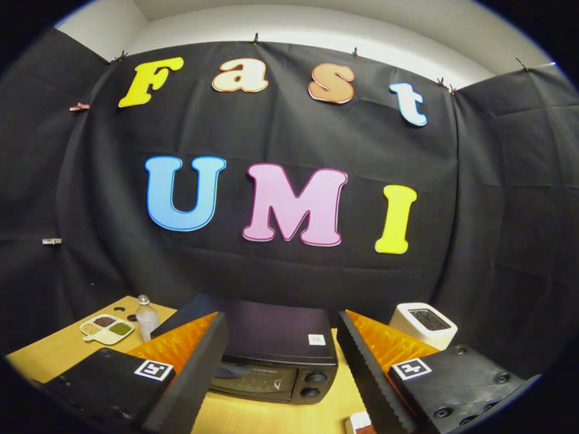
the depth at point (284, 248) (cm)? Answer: Depth: 77.8 cm.
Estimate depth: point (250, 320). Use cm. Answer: About 39.3 cm.
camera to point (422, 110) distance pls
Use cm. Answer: Its depth is about 81.4 cm.
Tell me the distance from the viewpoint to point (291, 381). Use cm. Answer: Roughly 27.2 cm.
